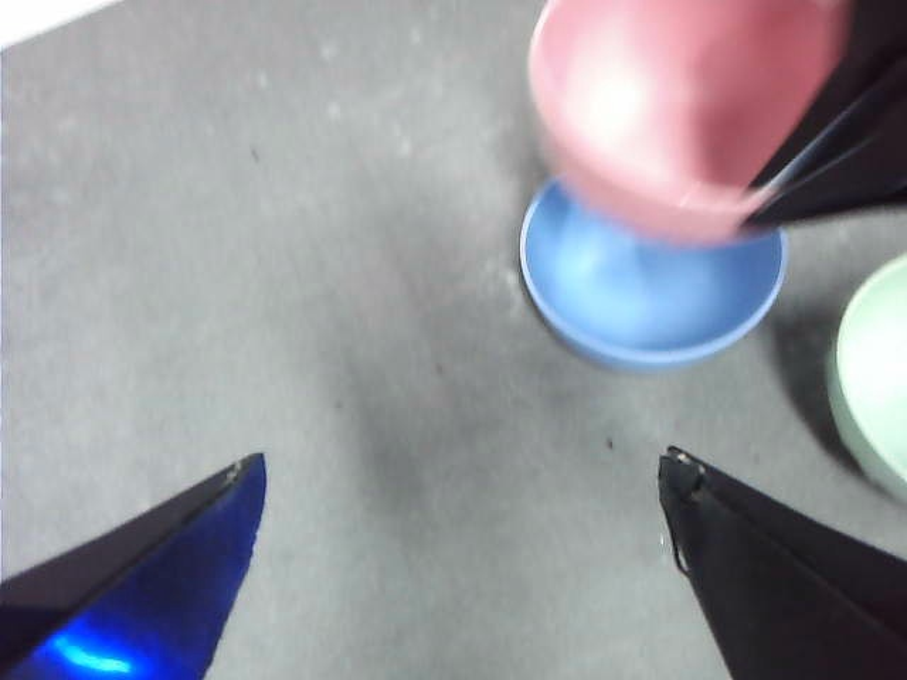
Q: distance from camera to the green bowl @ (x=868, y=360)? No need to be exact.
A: 15 inches.
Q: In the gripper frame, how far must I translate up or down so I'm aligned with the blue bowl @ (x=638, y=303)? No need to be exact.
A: 2 inches down.
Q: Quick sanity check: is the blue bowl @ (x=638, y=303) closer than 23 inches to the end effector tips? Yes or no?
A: Yes.
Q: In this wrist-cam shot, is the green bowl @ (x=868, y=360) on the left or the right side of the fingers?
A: Right.
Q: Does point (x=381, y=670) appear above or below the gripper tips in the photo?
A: Below.
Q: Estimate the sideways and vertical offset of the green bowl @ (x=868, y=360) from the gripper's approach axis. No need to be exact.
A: 10 inches right / 3 inches down.
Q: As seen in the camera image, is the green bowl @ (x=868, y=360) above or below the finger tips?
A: Above.
